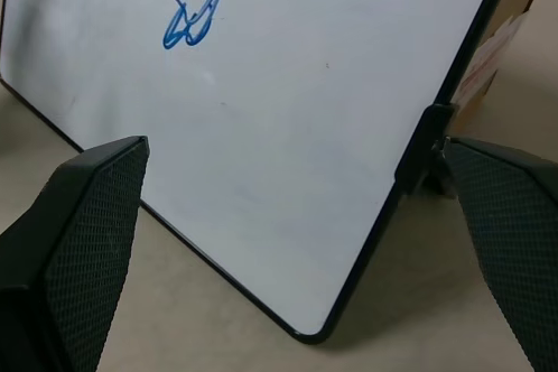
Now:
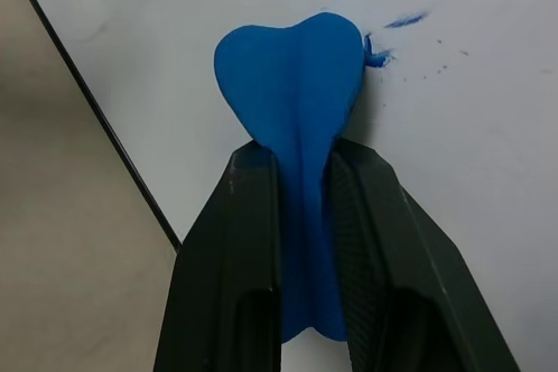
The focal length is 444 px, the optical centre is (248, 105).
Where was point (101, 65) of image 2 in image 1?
[82, 126]
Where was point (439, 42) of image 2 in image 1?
[230, 25]
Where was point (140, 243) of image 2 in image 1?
hidden
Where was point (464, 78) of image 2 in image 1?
[245, 37]
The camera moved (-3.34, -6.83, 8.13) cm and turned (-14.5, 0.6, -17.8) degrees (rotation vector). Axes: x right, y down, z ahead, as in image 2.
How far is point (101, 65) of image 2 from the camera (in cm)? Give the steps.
Same point in image 1: (82, 126)
Lens distortion: small
Without the rotation = (82, 126) rotated by (14.5, -0.6, 17.8) degrees = (90, -41)
Shift in y = -41 − 65 = -106 px
Pixels from centre = -41 − 105 = -146 px
Depth = (focal length × move down − pixels from centre × move ahead) ÷ shift = (444 × (-6.83) − (-146) × 8.13) ÷ (-106) = (-3032.52 − (-1186.98)) ÷ (-106) = -1845.54 ÷ (-106) = 17.4 cm
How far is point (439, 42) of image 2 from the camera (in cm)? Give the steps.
Same point in image 1: (230, 25)
Lens distortion: small
Without the rotation = (230, 25) rotated by (14.5, -0.6, 17.8) degrees = (270, -100)
Shift in x = 270 − 439 = -169 px
Pixels from centre = 270 − 248 = 22 px
Depth = (focal length × move right − pixels from centre × move ahead) ÷ shift = (444 × (-3.34) − 22 × 8.13) ÷ (-169) = (-1482.96 − 178.86) ÷ (-169) = -1661.82 ÷ (-169) = 9.8 cm
